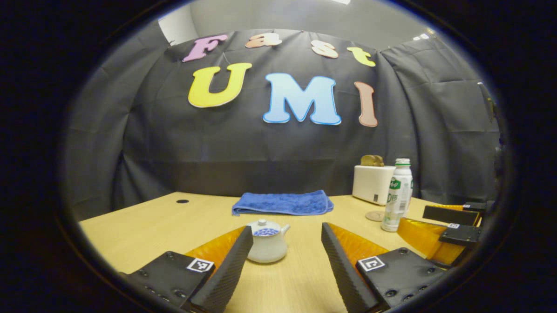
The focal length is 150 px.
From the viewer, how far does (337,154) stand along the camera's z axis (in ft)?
2.16

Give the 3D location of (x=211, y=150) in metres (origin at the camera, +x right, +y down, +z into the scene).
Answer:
(-0.305, -0.033, 0.626)

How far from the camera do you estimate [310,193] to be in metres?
0.59

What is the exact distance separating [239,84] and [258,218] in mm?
675

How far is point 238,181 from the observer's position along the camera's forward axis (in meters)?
0.64

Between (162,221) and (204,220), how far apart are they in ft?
0.46

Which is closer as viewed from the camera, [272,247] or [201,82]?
[272,247]

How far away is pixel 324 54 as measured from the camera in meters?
0.69

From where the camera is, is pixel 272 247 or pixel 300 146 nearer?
pixel 272 247

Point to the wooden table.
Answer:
[139, 225]

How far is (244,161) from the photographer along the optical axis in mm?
636

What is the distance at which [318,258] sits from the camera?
20.2 centimetres

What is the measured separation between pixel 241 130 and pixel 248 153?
11.8cm

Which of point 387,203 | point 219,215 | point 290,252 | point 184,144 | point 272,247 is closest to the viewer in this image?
point 272,247

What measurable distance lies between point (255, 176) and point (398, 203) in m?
0.55

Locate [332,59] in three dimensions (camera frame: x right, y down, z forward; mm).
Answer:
(323, -691, 690)

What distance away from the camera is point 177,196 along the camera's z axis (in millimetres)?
590

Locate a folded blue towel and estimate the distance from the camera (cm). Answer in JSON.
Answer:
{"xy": [283, 203], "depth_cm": 48.4}

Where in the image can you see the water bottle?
[397, 194]

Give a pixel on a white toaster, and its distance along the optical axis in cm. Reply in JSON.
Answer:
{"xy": [373, 183], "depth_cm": 49.0}

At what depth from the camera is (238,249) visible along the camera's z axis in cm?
8.8

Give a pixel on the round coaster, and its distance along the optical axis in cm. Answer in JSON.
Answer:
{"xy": [375, 216], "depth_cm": 36.0}
